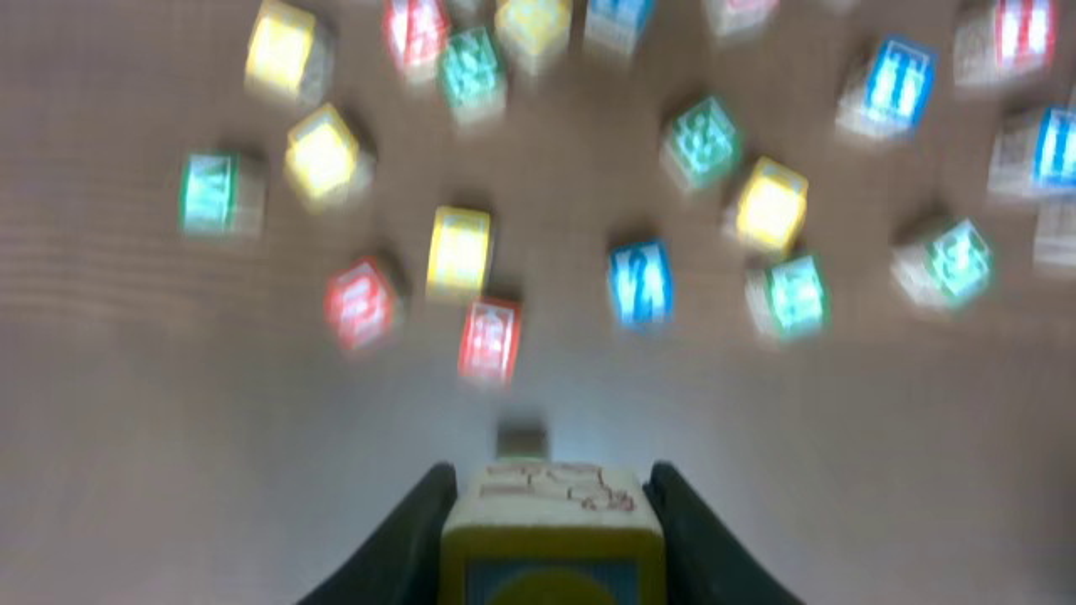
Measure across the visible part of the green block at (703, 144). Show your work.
Physical span ~ 3.3 cm
Edge pixels: (678, 162), (732, 125)
Span in the image = sqrt((732 - 678)**2 + (162 - 125)**2) = 65 px
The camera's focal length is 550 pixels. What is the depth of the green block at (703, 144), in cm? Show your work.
Distance from the camera = focal length * physical span / span in the image = 550 * 3.3 / 65 = 27.9 cm
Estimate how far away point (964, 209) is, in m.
0.311
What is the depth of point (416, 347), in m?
0.322
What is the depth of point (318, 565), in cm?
33.0
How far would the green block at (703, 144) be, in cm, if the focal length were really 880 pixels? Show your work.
Distance from the camera = focal length * physical span / span in the image = 880 * 3.3 / 65 = 44.7 cm
